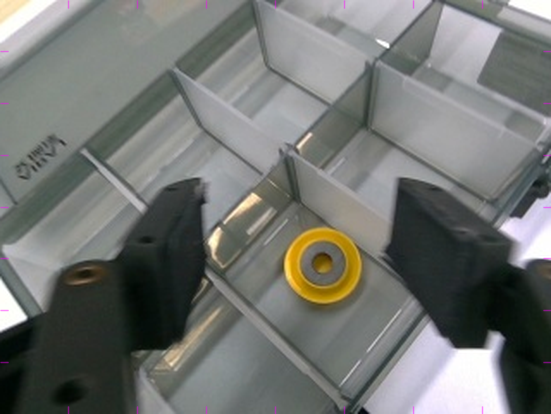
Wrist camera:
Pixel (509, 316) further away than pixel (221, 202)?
No
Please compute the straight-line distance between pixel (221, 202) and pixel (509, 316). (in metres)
0.12 meters
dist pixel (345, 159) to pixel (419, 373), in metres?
0.09 meters
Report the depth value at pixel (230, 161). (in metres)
0.18 meters
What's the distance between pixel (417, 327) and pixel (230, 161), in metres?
0.11 meters
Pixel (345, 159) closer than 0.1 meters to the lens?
No
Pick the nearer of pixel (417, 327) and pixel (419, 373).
Pixel (417, 327)
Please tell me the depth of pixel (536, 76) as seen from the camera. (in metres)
0.15 meters
